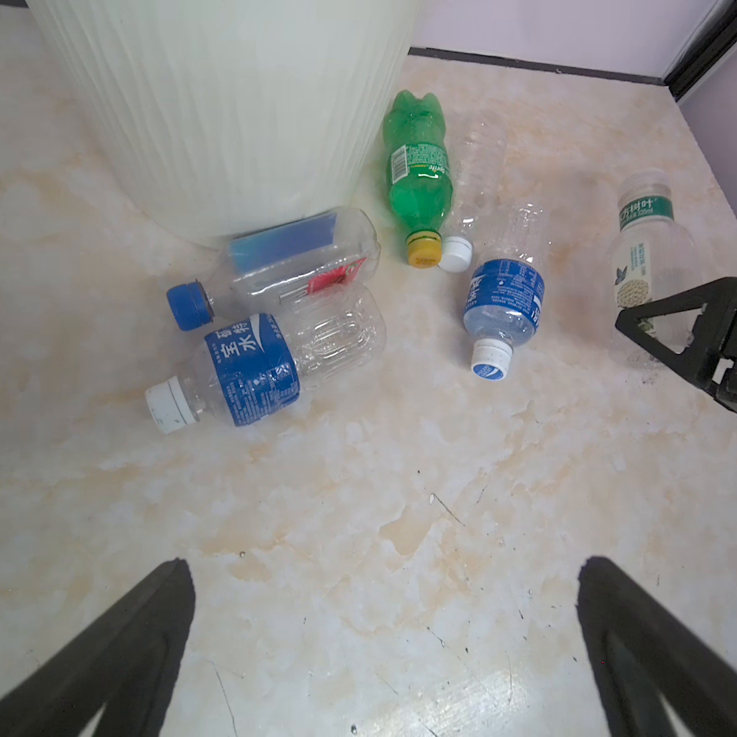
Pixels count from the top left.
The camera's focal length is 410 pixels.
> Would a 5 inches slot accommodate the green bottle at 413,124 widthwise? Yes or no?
yes
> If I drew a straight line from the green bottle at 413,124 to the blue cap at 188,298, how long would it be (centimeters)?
25.0 centimeters
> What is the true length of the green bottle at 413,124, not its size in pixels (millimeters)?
162 millimeters
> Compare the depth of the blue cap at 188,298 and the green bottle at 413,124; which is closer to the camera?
the blue cap
